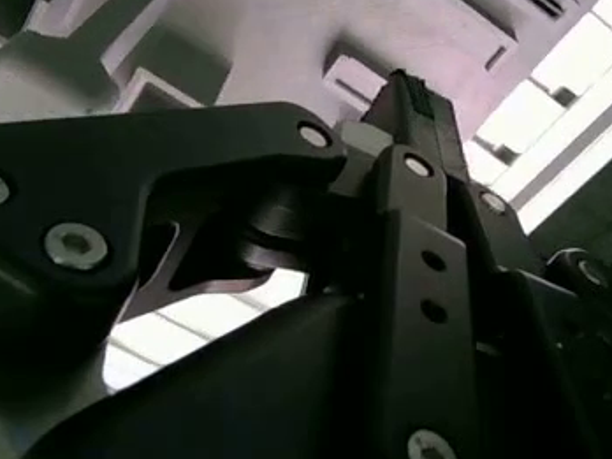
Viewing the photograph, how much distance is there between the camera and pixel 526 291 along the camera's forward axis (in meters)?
0.096

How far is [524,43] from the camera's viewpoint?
285 millimetres

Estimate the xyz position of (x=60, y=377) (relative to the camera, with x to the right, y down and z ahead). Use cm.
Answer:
(-2.5, 1.5, 7.6)

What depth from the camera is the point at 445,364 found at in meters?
0.077

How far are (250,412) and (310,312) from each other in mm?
18

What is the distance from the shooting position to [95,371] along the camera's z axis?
7.9cm

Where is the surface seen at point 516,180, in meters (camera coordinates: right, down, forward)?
(0.104, -0.024, 0.337)

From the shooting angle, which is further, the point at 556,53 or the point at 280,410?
the point at 556,53

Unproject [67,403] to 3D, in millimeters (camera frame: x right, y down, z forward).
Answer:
(-24, 17, 74)

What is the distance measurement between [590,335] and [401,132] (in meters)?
0.056

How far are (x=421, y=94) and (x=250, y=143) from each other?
0.062m

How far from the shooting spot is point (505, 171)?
0.335 metres

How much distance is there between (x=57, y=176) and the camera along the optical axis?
0.083 meters

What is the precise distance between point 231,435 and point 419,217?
0.164 ft

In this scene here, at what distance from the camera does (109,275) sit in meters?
0.075

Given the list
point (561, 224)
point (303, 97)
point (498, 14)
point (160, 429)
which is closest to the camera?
point (160, 429)

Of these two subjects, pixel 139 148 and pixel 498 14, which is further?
pixel 498 14

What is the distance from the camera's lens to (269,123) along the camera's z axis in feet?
0.364

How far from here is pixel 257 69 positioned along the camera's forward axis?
309 millimetres

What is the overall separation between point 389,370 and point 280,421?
0.48 inches

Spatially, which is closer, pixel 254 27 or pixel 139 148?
pixel 139 148

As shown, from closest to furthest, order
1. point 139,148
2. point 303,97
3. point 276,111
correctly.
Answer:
point 139,148
point 276,111
point 303,97

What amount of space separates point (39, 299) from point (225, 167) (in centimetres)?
3.6
